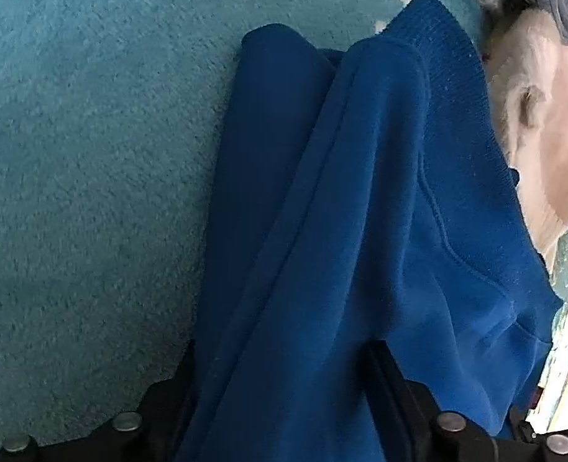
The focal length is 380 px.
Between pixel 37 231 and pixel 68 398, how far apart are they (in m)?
0.06

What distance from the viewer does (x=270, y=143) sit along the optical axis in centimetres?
12.0

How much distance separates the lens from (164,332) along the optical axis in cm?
12.5

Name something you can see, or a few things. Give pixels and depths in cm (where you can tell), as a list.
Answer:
- teal plush blanket (6,135): 8.6 cm
- blue sweater (348,260)

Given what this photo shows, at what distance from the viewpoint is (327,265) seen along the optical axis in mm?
99

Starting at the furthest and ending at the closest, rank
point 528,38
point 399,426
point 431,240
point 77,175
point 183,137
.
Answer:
point 528,38 → point 431,240 → point 183,137 → point 77,175 → point 399,426

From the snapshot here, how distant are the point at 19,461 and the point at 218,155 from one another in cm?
10.9

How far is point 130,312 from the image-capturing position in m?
0.12

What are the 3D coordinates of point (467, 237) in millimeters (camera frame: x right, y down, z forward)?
(95, 2, 182)

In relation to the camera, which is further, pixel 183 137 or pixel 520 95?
pixel 520 95

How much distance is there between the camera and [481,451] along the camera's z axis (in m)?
0.06

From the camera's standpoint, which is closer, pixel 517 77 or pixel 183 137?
pixel 183 137

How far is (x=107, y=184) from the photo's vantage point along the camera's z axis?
0.11 metres

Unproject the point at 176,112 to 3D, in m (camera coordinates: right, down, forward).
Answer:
(-0.036, -0.040, 0.120)

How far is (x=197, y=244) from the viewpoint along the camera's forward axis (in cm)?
13.1

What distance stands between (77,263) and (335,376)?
88 millimetres

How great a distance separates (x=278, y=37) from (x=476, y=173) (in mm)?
118

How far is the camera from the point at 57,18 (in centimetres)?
8.8
